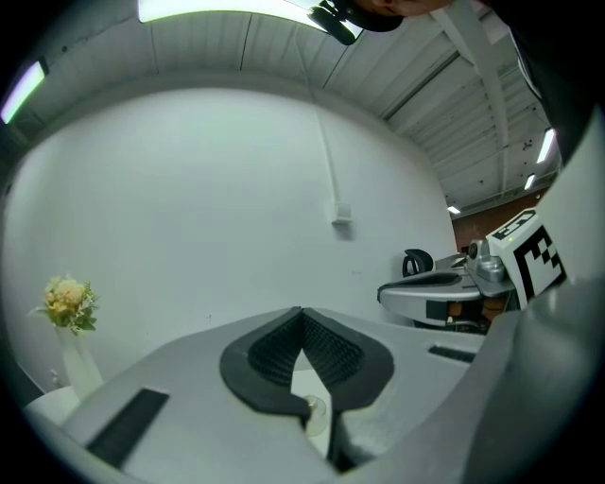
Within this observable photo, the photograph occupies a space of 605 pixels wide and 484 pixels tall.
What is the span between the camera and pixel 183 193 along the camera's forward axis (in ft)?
1.330

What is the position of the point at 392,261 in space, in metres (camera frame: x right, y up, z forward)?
(0.501, -0.113, 0.709)

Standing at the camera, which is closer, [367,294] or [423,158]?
[367,294]

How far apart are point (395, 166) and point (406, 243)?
0.603m

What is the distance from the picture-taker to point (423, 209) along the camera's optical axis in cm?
97.1

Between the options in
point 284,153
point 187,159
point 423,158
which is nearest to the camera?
point 187,159

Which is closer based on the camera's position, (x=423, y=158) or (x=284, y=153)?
(x=284, y=153)

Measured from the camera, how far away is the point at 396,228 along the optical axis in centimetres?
76.8

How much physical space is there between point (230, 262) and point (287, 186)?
36.1cm

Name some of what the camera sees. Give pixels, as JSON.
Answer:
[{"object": "vase", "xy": [79, 365]}, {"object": "bottle", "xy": [315, 414]}]

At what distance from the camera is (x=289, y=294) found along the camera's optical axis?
490 millimetres

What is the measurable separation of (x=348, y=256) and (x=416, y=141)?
1.996 meters

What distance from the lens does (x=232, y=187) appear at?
0.473 metres

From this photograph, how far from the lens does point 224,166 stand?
47.1cm

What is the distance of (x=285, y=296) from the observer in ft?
1.586

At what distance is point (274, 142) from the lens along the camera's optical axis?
0.564 metres

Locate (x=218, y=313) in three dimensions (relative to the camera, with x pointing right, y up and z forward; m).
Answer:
(-0.271, -0.235, 0.395)

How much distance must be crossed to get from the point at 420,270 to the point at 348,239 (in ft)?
1.177
